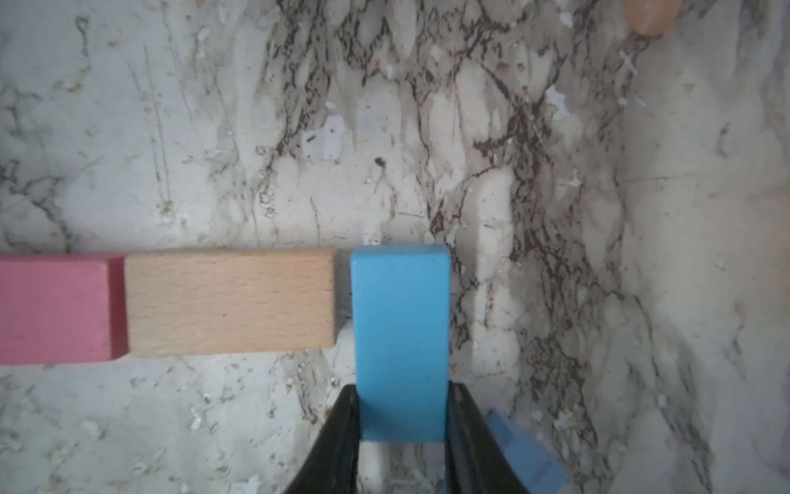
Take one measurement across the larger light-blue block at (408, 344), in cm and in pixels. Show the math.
True span ≈ 2.9 cm
Edge pixels: (355, 344), (448, 344)
Span in pixels = 448 − 355 = 93 px
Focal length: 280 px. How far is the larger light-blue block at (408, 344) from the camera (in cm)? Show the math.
Depth = focal length × true span ÷ span in pixels = 280 × 2.9 ÷ 93 = 8.7 cm
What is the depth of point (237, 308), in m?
0.084
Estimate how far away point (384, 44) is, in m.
0.099
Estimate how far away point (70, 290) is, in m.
0.079
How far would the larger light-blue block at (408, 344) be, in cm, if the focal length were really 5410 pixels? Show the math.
Depth = focal length × true span ÷ span in pixels = 5410 × 2.9 ÷ 93 = 168.7 cm
